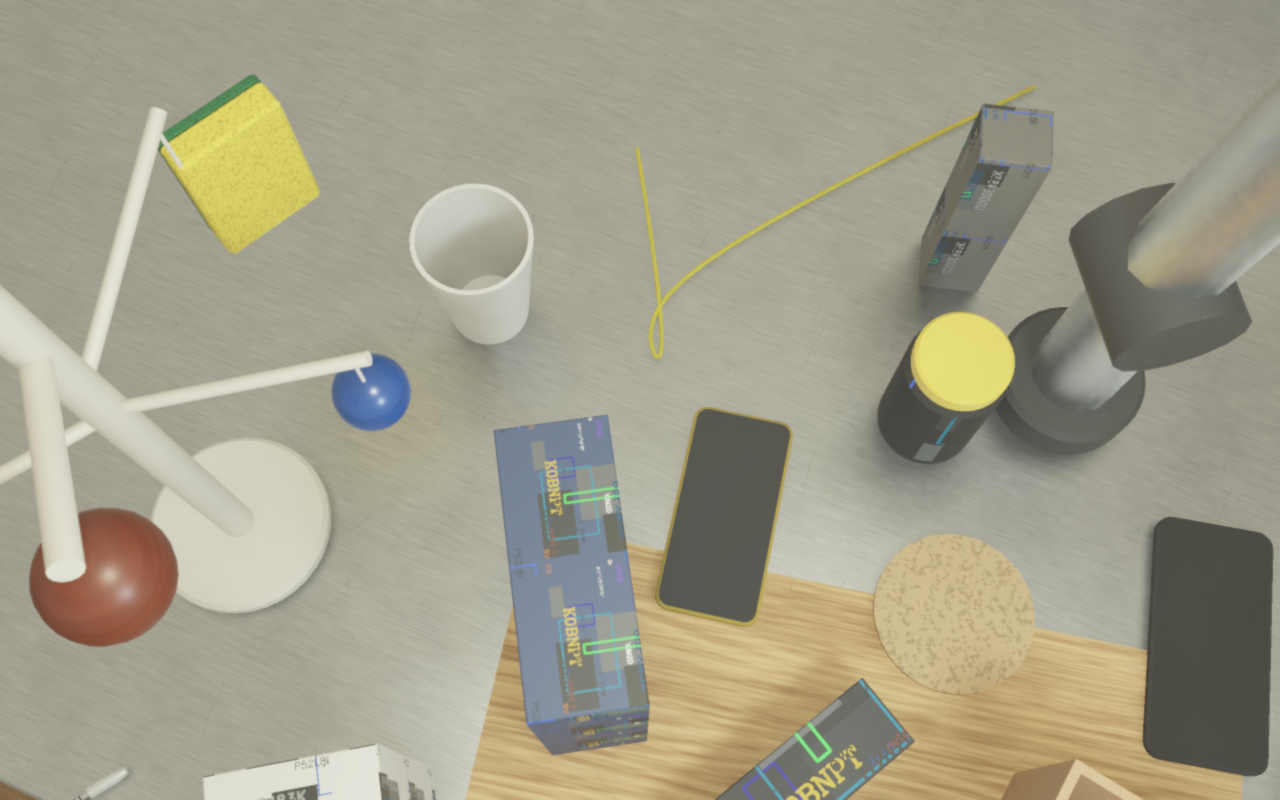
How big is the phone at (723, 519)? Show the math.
Real size ~ 14.1 cm
Endpoints: (703, 618), (746, 415)
Size in the image = sqrt((746 - 703)**2 + (618 - 415)**2) = 208 px
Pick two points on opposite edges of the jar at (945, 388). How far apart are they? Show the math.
Real size ~ 6.2 cm
Endpoints: (904, 356), (985, 420)
Size in the image = sqrt((985 - 904)**2 + (420 - 356)**2) = 103 px
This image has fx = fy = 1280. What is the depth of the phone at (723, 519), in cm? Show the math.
Depth = focal length * real size / size in the image = 1280 * 14.1 / 208 = 86.8 cm
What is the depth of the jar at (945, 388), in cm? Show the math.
Depth = focal length * real size / size in the image = 1280 * 6.2 / 103 = 77.0 cm
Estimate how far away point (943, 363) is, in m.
0.767
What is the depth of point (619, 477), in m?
0.869
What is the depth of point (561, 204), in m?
0.939
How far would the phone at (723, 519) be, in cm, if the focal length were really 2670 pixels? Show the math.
Depth = focal length * real size / size in the image = 2670 * 14.1 / 208 = 181.0 cm
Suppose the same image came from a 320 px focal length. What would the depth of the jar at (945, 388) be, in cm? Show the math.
Depth = focal length * real size / size in the image = 320 * 6.2 / 103 = 19.3 cm
